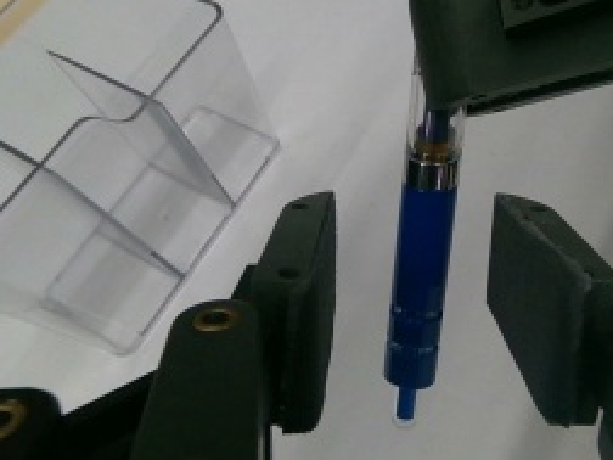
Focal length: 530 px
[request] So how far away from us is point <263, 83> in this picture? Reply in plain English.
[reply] The distance between the lens and point <263, 83> is 293 mm.
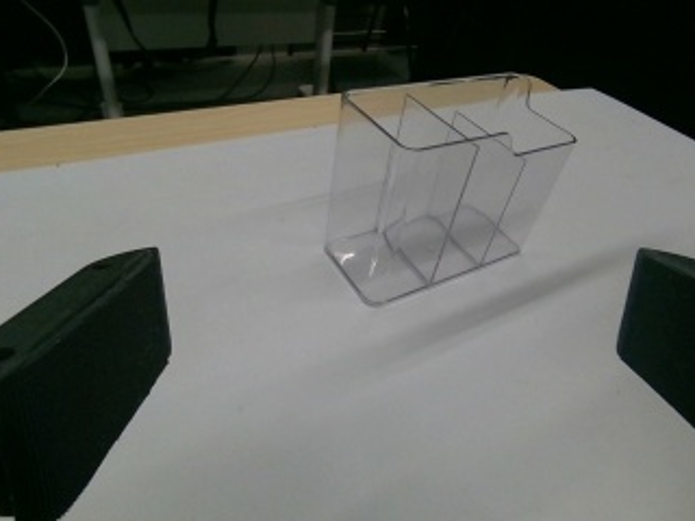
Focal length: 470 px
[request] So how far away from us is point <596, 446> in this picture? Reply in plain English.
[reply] The distance between the lens and point <596, 446> is 217 mm.
